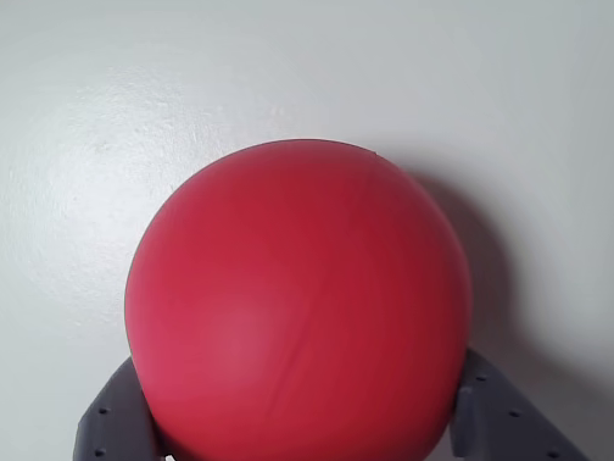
### how far away is the point at (561, 239) from the camera in this shot
Give it in cm. Use a full sentence.
Relative to the camera, the point at (561, 239) sits at a depth of 13.3 centimetres.

### How far off is the point at (139, 79) from whoever took this picture (cm)? Use a full sentence.
Along the camera's viewing axis, the point at (139, 79) is 14.5 centimetres out.

### please estimate depth for the point at (7, 77)
Give it in cm. Use a full sentence.
Relative to the camera, the point at (7, 77) sits at a depth of 14.9 centimetres.

### At what distance from the camera does the point at (541, 282) appear (cm)? Use a full sentence.
The point at (541, 282) is at a depth of 13.4 centimetres.

### Estimate the distance from the camera to the point at (68, 127). Give it in cm. Use a full sentence.
The point at (68, 127) is at a depth of 14.7 centimetres.

### Are the camera and the point at (167, 159) less than 30 centimetres apart? Reply YES or NO.
YES

